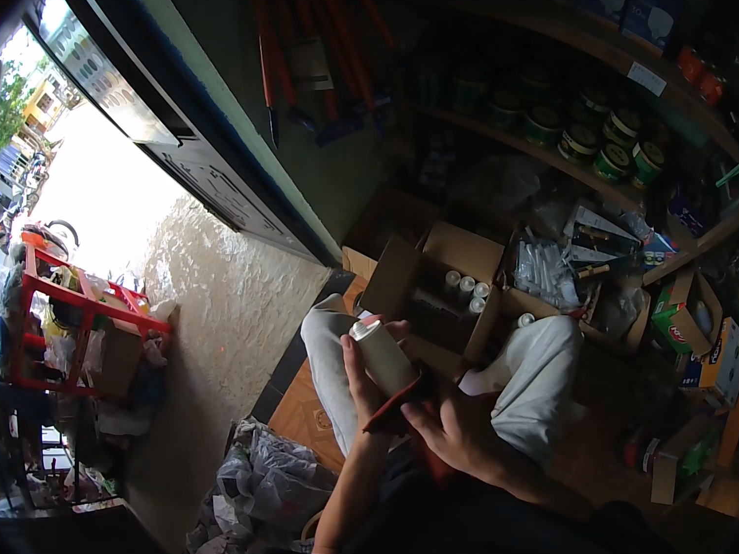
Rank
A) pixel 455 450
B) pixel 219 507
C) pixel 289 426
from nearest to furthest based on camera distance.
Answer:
pixel 455 450, pixel 219 507, pixel 289 426

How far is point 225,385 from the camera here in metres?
1.196

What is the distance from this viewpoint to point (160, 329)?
125.6cm

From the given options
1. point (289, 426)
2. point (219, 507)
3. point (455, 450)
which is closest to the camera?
point (455, 450)

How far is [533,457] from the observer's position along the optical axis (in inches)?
17.22

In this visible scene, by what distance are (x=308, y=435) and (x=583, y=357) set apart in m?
1.084

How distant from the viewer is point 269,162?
0.598 m

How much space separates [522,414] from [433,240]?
58.9cm

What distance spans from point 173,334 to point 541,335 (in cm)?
161.7

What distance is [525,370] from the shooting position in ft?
1.970

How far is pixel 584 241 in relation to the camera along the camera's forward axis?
78.0 centimetres

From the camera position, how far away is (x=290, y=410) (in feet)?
3.579

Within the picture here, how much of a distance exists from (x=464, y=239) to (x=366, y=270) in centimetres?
34.0

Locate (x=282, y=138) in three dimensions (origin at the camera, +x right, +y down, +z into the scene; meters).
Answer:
(-0.172, -0.267, 0.521)

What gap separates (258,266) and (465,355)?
1009mm

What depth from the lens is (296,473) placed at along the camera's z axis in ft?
2.766

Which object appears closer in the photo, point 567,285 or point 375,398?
point 375,398

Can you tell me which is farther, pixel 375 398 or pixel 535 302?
pixel 535 302

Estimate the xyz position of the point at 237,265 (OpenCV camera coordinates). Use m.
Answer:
(-0.652, -0.061, 1.379)

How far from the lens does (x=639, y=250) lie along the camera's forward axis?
705 millimetres

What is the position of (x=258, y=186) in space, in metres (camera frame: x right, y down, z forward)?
(-0.298, -0.243, 0.743)

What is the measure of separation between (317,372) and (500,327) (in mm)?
662
